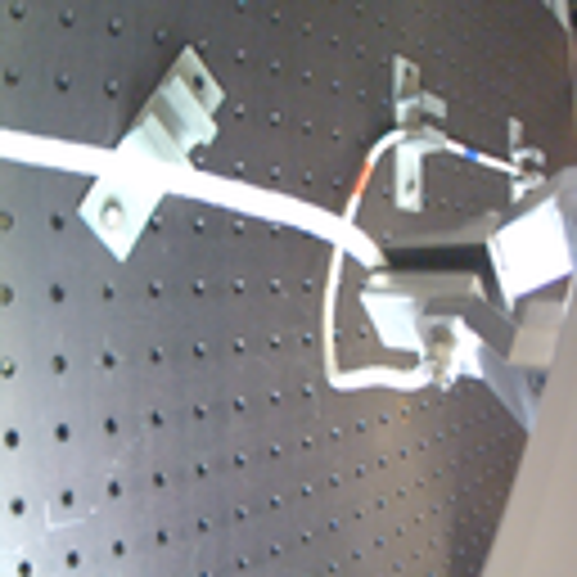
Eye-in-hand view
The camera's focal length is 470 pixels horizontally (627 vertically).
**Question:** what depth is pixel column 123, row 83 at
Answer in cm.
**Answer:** 22 cm.

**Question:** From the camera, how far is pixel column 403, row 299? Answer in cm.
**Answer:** 12 cm.

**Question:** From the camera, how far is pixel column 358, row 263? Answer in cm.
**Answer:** 32 cm.

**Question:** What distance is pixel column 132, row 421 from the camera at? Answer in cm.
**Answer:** 22 cm.

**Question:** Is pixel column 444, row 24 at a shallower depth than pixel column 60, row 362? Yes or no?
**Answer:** No.

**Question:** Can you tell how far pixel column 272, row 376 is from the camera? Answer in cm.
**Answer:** 28 cm.

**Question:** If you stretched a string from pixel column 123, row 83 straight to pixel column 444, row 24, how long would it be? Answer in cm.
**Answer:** 29 cm.

